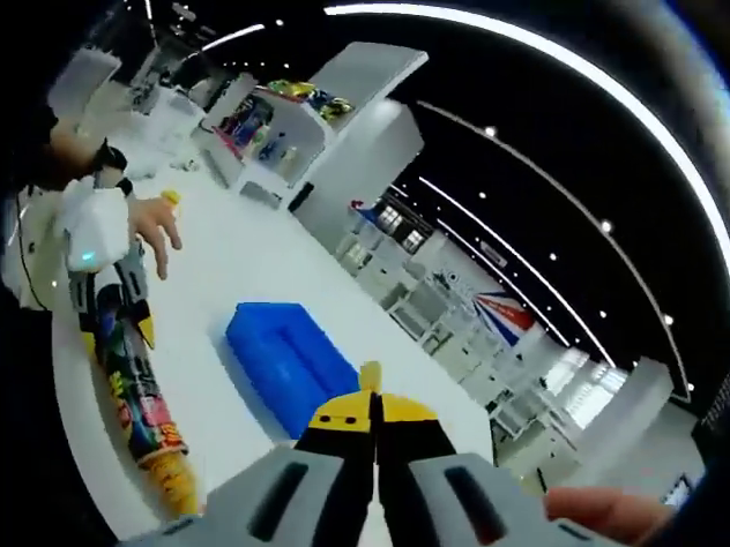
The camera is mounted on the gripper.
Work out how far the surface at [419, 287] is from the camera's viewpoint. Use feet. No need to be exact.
Roughly 8 feet
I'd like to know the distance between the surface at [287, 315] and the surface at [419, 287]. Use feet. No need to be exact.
Roughly 7 feet
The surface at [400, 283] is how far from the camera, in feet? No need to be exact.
Roughly 8 feet
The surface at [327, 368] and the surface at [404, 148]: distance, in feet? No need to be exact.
Roughly 12 feet
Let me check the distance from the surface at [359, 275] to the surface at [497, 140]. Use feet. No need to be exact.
Roughly 8 feet
